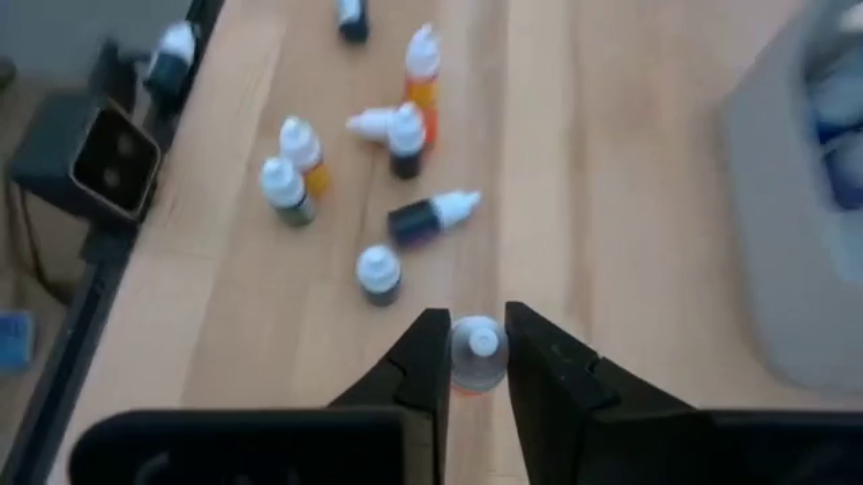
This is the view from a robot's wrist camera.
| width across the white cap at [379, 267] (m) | 0.018 |
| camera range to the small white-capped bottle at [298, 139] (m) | 0.197 |
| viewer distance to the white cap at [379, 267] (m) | 0.178 |
